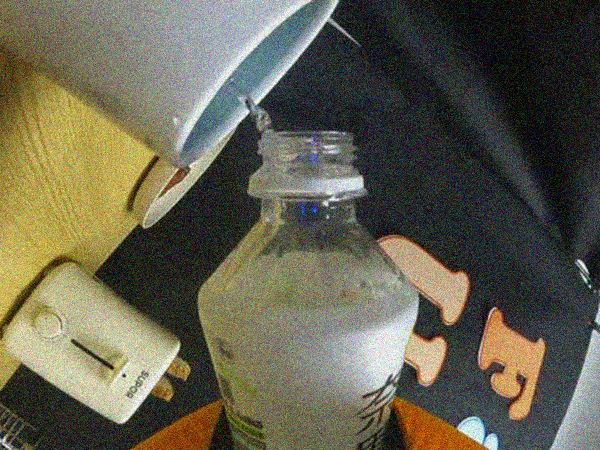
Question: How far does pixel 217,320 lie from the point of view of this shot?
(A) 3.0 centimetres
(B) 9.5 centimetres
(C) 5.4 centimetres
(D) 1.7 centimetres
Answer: B

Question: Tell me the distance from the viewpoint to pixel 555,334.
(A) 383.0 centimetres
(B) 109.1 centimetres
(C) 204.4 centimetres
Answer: B

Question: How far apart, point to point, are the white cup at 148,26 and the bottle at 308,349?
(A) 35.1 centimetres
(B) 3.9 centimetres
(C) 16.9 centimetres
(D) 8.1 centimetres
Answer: D

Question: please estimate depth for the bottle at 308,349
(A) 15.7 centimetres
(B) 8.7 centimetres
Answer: B

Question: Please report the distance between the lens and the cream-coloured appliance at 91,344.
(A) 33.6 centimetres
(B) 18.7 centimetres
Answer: A

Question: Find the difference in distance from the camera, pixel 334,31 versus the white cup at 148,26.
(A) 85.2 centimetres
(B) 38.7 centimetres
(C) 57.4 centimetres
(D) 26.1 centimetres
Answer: A

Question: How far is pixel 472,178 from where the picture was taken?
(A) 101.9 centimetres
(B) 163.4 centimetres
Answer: A

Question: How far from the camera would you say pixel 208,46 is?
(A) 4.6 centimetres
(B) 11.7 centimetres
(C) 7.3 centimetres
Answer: C

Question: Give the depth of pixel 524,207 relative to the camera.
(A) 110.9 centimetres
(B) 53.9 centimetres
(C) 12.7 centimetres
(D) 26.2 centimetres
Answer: A

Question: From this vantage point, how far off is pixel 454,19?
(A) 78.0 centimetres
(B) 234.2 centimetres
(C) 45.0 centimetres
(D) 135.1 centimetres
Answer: A

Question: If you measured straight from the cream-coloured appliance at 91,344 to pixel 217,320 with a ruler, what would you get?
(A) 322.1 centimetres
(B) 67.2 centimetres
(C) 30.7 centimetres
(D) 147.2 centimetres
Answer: C

